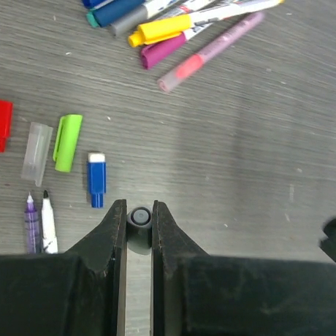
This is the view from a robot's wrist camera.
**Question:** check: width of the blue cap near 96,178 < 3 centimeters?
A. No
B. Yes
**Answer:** B. Yes

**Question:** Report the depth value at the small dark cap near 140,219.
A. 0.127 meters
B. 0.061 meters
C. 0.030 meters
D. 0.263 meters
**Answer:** A. 0.127 meters

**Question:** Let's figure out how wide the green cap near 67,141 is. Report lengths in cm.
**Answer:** 1.5 centimeters

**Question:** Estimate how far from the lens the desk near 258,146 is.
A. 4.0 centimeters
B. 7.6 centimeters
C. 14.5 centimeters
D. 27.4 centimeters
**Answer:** D. 27.4 centimeters

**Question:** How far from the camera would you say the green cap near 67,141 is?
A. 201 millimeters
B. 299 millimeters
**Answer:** A. 201 millimeters

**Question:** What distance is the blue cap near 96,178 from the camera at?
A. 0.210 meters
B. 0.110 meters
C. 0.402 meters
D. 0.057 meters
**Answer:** A. 0.210 meters

